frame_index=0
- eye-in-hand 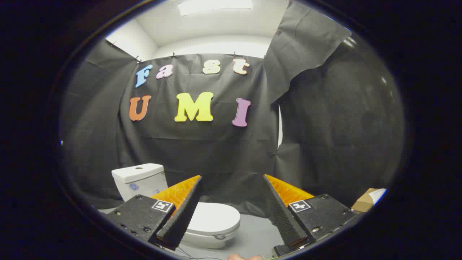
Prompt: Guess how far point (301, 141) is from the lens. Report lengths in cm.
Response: 71 cm.

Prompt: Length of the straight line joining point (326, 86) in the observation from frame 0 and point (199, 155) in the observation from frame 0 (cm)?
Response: 123 cm.

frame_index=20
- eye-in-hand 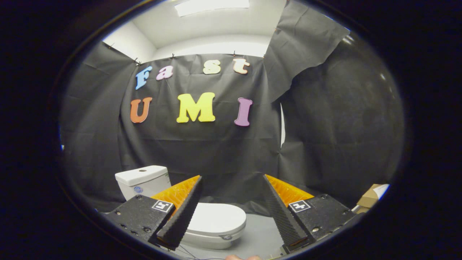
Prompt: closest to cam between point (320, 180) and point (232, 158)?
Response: Point (320, 180).

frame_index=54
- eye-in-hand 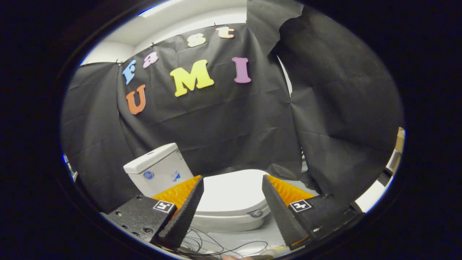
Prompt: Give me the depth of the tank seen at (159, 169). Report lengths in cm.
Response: 45 cm.

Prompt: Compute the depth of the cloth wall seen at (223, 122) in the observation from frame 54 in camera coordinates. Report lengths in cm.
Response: 110 cm.

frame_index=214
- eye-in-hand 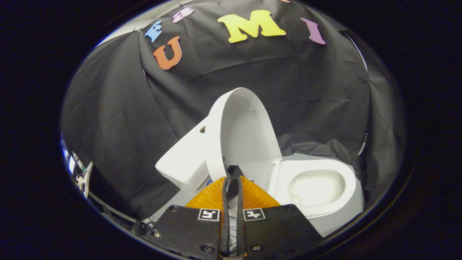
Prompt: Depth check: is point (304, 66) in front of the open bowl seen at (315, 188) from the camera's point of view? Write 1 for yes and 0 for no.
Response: 0

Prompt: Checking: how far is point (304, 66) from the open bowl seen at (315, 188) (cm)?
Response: 86 cm.

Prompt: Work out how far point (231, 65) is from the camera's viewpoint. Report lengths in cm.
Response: 71 cm.

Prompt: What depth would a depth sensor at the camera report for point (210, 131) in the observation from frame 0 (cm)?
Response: 113 cm.

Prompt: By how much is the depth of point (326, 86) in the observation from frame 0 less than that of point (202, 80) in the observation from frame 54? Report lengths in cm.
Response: 52 cm.

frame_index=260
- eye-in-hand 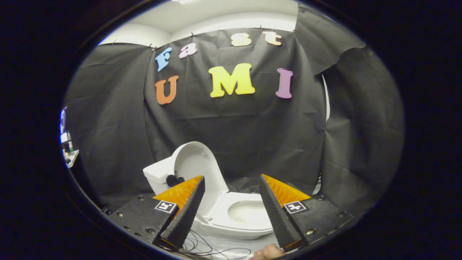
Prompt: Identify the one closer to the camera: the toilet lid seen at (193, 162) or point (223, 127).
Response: The toilet lid seen at (193, 162).

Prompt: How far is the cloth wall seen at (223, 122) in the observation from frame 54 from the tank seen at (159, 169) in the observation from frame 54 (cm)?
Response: 77 cm.

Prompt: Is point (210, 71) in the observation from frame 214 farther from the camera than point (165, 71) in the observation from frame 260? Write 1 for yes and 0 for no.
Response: 0

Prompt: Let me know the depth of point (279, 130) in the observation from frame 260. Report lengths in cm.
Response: 101 cm.

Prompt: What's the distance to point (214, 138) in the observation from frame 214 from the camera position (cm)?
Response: 15 cm.

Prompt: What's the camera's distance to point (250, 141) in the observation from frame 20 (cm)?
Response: 115 cm.

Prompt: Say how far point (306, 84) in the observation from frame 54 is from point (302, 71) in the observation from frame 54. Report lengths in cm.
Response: 11 cm.

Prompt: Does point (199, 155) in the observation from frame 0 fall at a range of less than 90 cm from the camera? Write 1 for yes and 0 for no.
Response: 0

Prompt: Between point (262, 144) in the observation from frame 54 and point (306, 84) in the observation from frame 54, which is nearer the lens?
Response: Point (306, 84) in the observation from frame 54.

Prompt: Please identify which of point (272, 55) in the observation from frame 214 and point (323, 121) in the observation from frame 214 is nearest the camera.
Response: Point (272, 55) in the observation from frame 214.

